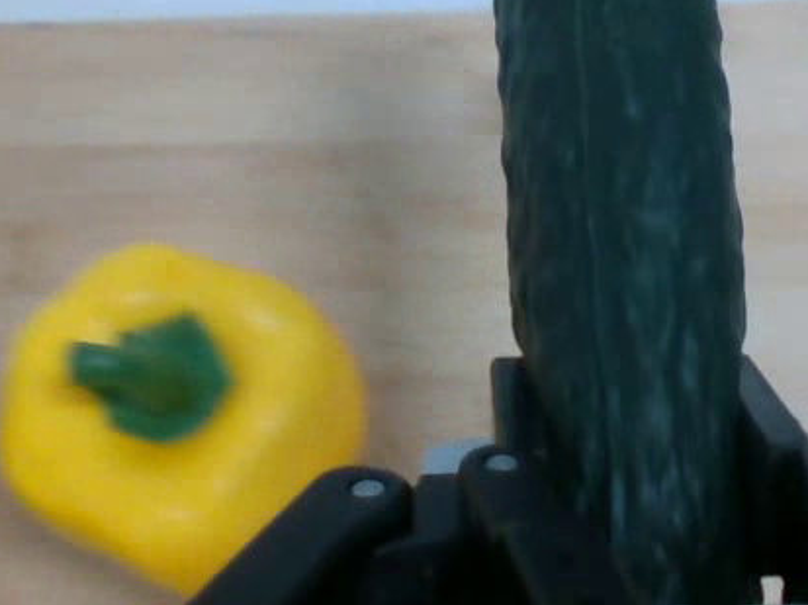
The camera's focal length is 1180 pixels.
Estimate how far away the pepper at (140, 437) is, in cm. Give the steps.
True size ≈ 7.9 cm
Edge pixels: (48, 521), (299, 294)
Apparent size = √((299 - 48)² + (521 - 294)²) = 338 px
Distance from the camera = focal length × true size / apparent size = 1180 × 7.9 / 338 = 27.6 cm
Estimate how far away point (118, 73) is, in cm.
37.8
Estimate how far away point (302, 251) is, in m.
0.347
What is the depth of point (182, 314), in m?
0.280
